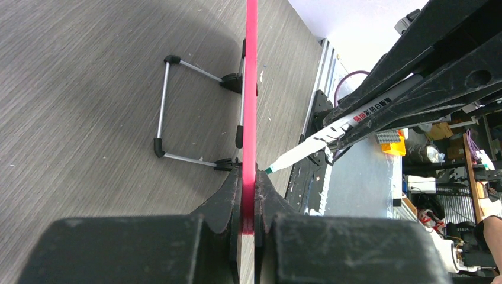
Tell me the along-axis distance from the gripper's tips to the marker. In inches, please.
=> 1.0
sideways move needed to align with the marker (inches)? Count right as positive.
=> 2.1
